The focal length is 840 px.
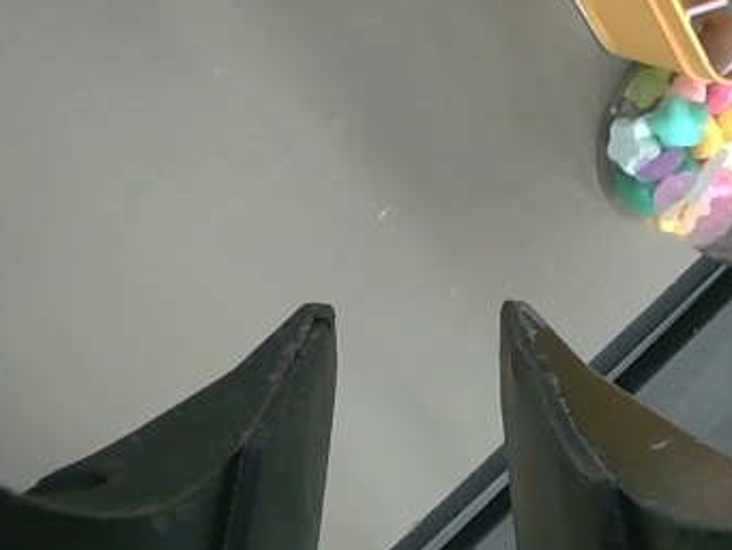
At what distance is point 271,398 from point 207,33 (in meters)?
0.19

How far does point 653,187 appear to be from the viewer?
1.104ft

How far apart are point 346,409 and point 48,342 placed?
0.12 metres

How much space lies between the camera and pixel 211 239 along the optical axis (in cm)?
28.7

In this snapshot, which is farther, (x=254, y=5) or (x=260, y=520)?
(x=254, y=5)

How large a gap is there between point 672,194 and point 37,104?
238mm

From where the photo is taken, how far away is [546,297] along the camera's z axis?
37.2 centimetres

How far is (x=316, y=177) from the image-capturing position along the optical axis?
0.29m

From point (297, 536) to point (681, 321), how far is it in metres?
0.36

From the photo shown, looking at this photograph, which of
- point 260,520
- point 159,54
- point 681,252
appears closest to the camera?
point 260,520

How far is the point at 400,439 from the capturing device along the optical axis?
0.36m

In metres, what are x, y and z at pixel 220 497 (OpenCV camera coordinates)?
(-0.012, 0.018, 0.072)

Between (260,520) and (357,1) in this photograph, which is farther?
(357,1)

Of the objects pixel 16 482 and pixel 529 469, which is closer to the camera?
pixel 529 469

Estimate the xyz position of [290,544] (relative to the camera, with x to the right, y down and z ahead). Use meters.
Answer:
(-0.009, 0.032, 0.102)

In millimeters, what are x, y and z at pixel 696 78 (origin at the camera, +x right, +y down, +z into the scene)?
(121, -72, 297)

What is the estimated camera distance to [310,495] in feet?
0.39

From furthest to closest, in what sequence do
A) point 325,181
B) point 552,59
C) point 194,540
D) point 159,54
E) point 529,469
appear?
point 552,59
point 325,181
point 159,54
point 529,469
point 194,540

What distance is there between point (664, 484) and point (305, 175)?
232 mm

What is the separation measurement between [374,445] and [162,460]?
284 mm

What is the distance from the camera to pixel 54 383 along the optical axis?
28.3cm

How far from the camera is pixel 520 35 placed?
1.018ft

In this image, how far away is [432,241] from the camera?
0.33 metres
